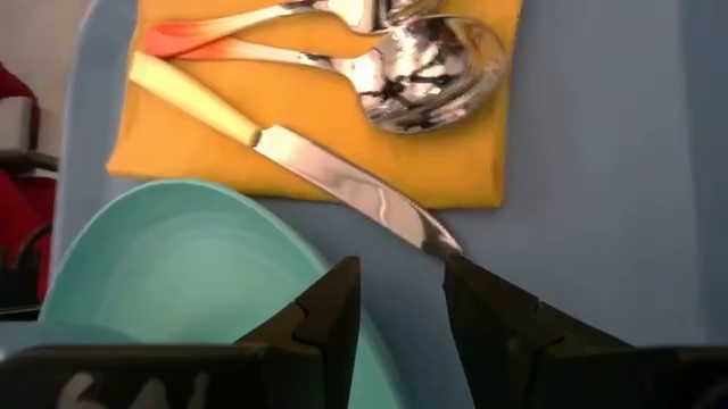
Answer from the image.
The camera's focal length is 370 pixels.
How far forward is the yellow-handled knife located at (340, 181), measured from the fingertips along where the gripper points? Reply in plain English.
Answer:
Looking down the gripper's axis, the fingertips are behind the yellow-handled knife located at (340, 181) by 2 in.
